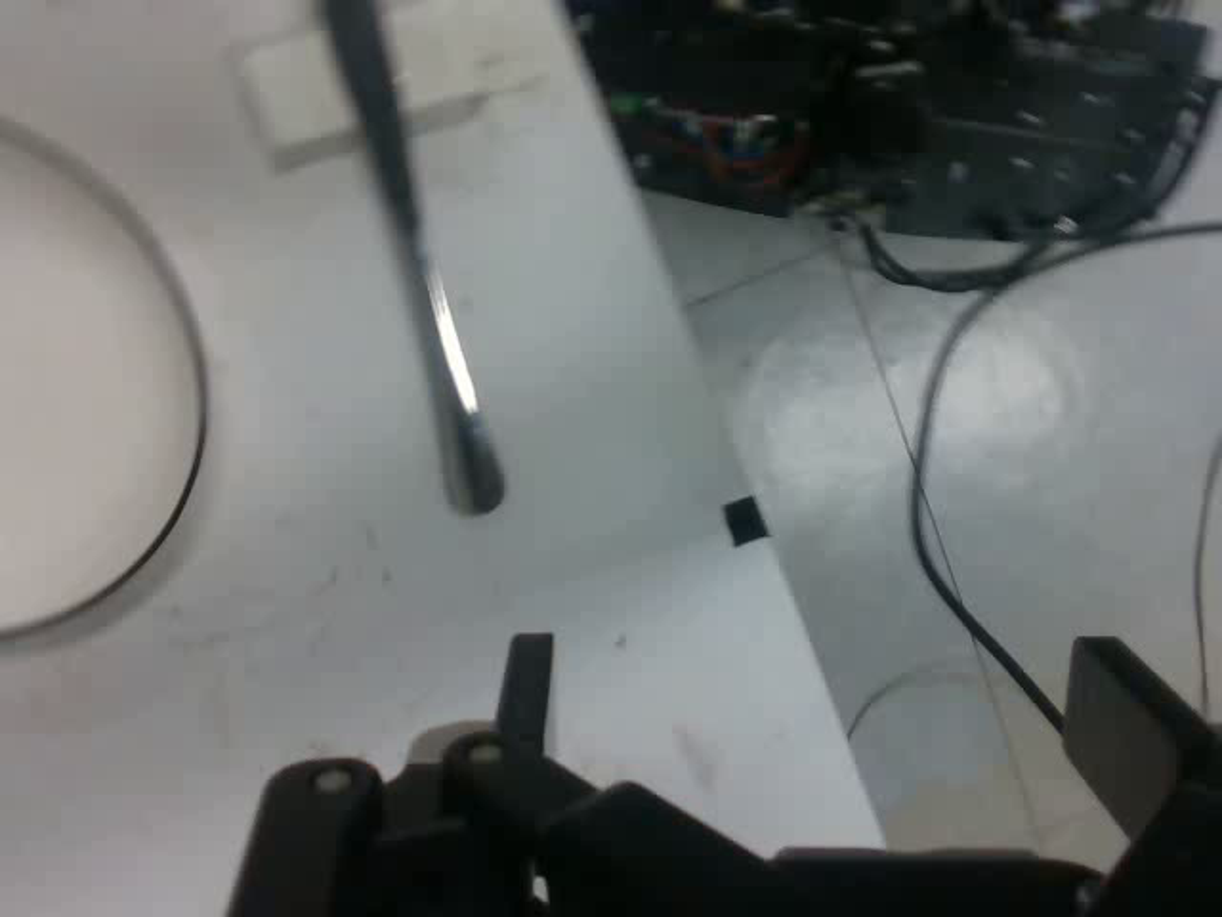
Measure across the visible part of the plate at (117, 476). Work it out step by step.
True span ≈ 14.5 cm
Opposite edges: (105, 182), (105, 598)
Span in the image = 598 - 182 = 416 px
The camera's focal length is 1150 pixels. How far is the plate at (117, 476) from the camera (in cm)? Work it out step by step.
Depth = focal length · true span / span in the image = 1150 · 14.5 / 416 = 40.1 cm
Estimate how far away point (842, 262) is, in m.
1.005
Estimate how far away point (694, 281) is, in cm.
101.0
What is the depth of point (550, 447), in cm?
42.6
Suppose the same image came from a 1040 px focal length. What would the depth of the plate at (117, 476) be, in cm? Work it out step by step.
Depth = focal length · true span / span in the image = 1040 · 14.5 / 416 = 36.2 cm
